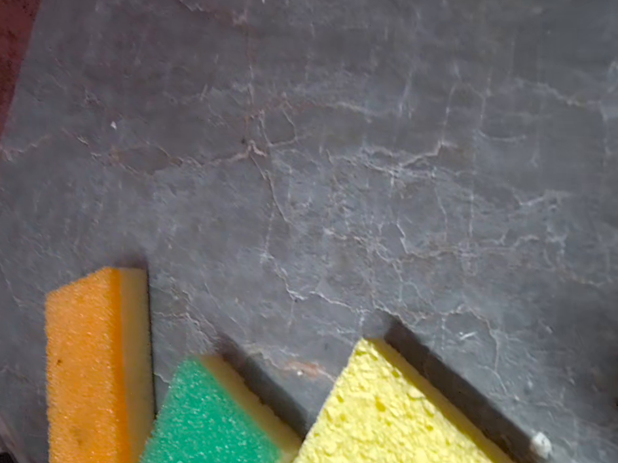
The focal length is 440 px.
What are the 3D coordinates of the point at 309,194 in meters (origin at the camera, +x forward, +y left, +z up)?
(0.209, -0.002, 0.015)

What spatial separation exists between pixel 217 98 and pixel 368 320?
0.147 metres

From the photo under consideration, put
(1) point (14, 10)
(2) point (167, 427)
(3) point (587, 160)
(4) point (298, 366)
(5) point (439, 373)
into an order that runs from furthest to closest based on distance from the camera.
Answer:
(1) point (14, 10) > (2) point (167, 427) > (4) point (298, 366) > (5) point (439, 373) > (3) point (587, 160)

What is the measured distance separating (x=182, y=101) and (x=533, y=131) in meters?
0.205

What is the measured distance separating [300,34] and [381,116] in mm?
66

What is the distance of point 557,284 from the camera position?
0.428ft

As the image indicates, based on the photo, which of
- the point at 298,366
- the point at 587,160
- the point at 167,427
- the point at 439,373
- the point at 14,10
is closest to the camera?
the point at 587,160

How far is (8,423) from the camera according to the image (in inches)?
14.92

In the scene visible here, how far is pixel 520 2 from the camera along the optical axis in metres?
0.152

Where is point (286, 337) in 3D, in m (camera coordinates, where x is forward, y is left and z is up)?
(0.209, 0.008, -0.046)

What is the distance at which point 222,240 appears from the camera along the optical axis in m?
0.246

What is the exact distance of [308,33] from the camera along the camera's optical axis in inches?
8.76

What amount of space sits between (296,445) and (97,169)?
0.760ft

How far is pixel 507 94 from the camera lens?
15.1 centimetres

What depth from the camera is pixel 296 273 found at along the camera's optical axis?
0.686 feet

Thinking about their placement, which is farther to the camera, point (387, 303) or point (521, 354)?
point (387, 303)

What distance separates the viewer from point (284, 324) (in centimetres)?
21.1

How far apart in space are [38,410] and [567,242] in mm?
360

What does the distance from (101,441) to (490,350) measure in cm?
21.3

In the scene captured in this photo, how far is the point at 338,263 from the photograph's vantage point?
0.635 feet

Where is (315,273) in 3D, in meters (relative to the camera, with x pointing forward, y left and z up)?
(0.201, -0.005, -0.018)

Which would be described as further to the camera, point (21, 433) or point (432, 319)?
point (21, 433)

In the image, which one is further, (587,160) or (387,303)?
(387,303)
